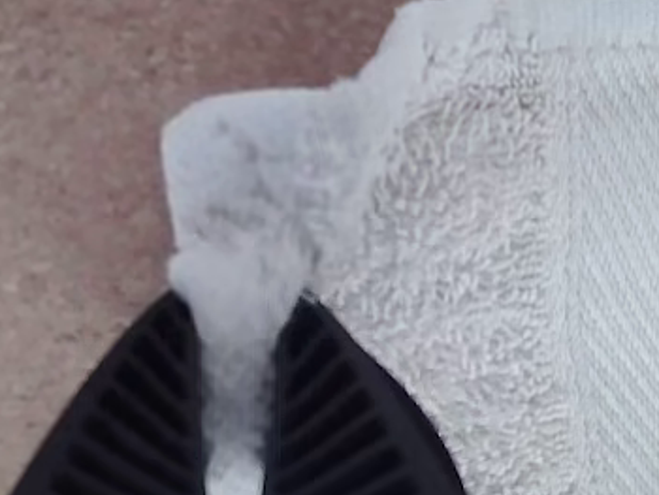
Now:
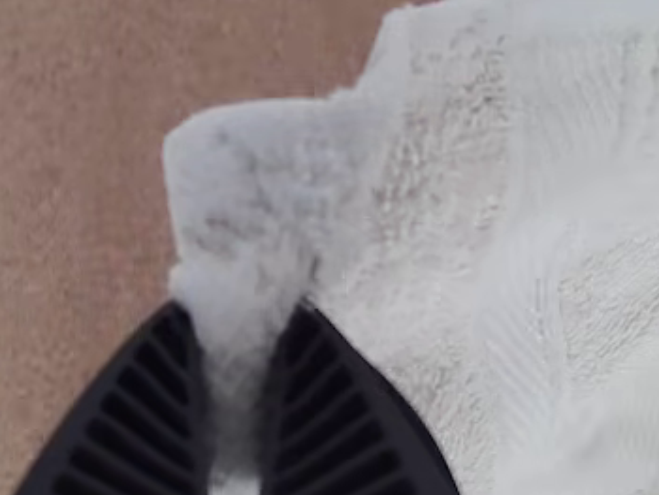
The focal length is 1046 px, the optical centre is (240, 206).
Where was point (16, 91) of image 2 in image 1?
out of view
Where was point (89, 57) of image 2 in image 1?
out of view
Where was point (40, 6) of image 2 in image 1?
out of view
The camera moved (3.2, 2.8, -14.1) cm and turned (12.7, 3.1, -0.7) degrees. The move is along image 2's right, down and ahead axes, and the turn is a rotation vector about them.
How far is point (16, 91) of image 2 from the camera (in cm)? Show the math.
Same point in image 1: out of view, so can't triangulate
Estimated depth: about 26.4 cm
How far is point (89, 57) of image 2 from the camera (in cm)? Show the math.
Same point in image 1: out of view, so can't triangulate
Estimated depth: about 26.8 cm
